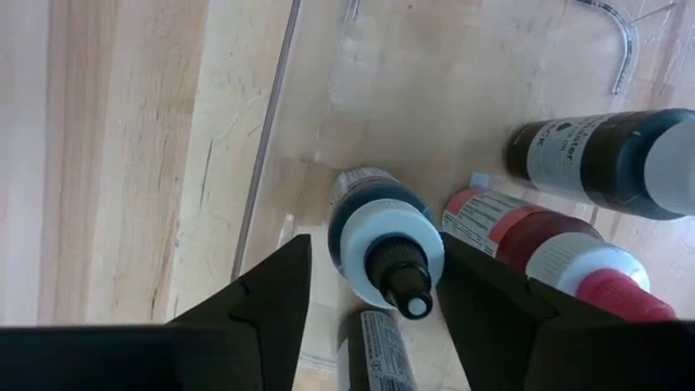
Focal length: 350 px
**How far must the end effector travel sideways and vertically to aim directly at the bottle at pixel 597,159? Report lengths in m. A rough figure will do. Format: JSON Use signs: + is right and up.**
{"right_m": 0.08, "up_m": 0.02}

**If the hand keeps moving straight where it points, how far until the fingertips are level with the bottle at pixel 597,159? Report lengths in m. A rough figure will do. Format: JSON**
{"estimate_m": 0.02}

